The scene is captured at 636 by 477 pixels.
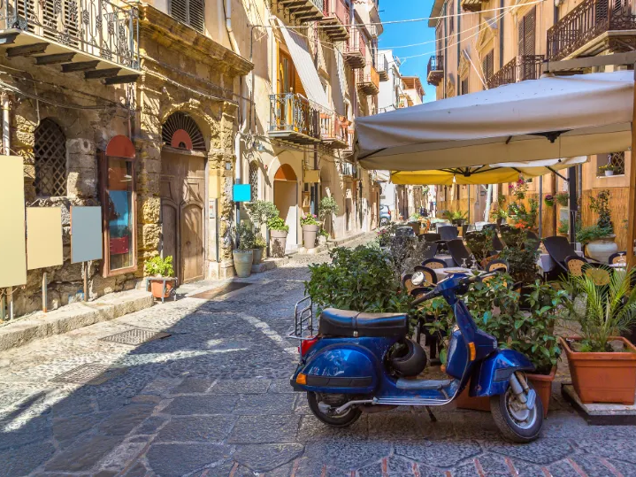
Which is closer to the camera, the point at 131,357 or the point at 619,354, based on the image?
the point at 619,354

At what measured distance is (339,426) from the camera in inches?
136

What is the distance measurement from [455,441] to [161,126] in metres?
7.97

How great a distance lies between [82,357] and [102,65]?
3.93 m

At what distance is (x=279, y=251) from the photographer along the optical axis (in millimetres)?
14325

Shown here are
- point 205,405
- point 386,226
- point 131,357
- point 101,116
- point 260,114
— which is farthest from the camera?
point 260,114

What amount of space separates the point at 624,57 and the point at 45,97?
21.8 ft

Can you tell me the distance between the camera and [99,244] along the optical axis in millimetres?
7763

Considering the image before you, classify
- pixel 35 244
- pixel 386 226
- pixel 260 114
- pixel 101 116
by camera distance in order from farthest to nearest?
pixel 260 114
pixel 386 226
pixel 101 116
pixel 35 244

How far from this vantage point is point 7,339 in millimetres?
5914

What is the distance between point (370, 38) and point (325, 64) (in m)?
13.2

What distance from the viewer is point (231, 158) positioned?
38.5ft

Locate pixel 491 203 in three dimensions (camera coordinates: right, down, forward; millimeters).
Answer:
(6749, -1342, 20608)

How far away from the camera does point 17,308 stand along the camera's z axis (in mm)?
6721

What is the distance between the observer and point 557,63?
13.4ft

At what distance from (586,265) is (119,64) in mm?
6354

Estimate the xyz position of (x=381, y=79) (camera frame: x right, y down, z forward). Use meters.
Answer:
(4.68, -11.68, 39.10)

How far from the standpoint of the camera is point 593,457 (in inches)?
118

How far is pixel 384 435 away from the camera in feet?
11.2

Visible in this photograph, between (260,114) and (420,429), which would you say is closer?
(420,429)

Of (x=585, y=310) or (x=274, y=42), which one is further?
(x=274, y=42)

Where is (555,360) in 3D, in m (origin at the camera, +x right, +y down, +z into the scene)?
(1.51, 0.78, 3.36)

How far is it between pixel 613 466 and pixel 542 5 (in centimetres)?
1655
